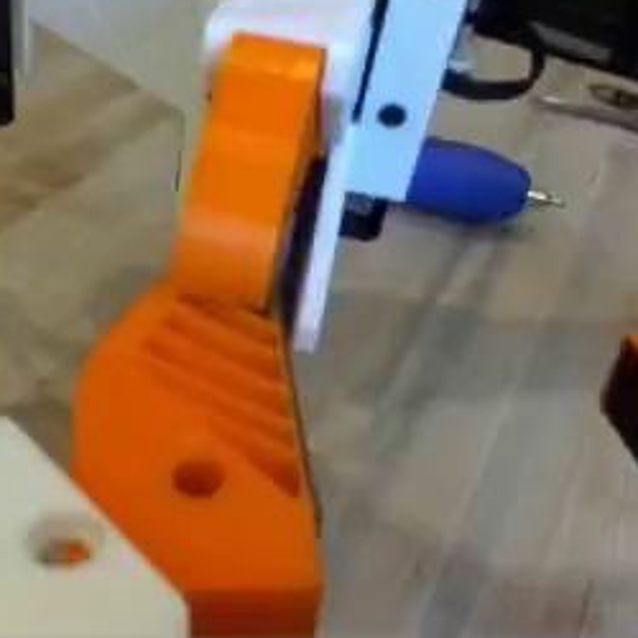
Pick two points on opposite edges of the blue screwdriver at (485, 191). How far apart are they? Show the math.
Real span ≈ 4.4 cm
Edges: (478, 223), (495, 154)
Span in pixels = sqrt((495 - 478)^2 + (223 - 154)^2) = 71 px
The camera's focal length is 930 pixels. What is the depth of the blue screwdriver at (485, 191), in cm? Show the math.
Distance = focal length * real span / span in pixels = 930 * 4.4 / 71 = 57.6 cm
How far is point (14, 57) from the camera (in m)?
0.35
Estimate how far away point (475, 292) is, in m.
0.53
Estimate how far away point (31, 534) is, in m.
0.11
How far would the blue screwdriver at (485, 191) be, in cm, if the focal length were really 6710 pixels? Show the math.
Distance = focal length * real span / span in pixels = 6710 * 4.4 / 71 = 415.8 cm
